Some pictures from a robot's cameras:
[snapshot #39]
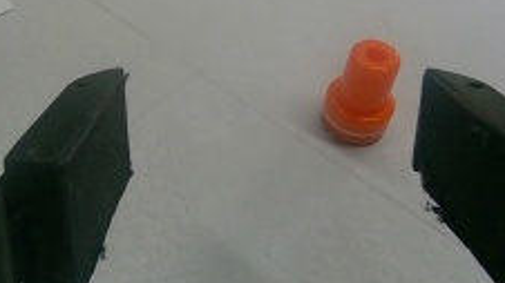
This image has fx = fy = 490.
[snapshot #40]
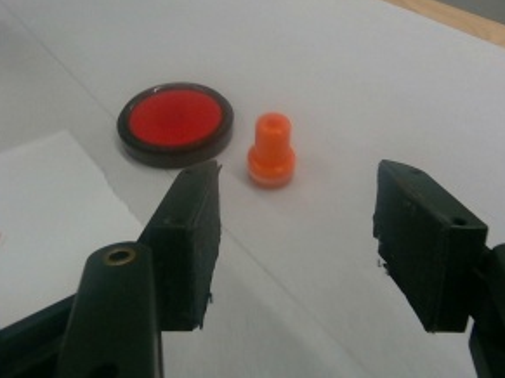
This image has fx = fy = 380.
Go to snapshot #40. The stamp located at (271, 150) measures 2.4 cm across.
